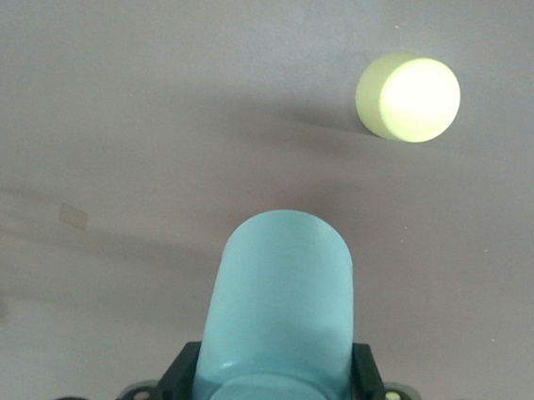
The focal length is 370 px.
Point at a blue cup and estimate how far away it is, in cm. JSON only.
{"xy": [274, 391], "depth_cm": 11.8}
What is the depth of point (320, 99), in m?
0.335
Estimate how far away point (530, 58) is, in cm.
31.4
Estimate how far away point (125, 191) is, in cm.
37.8
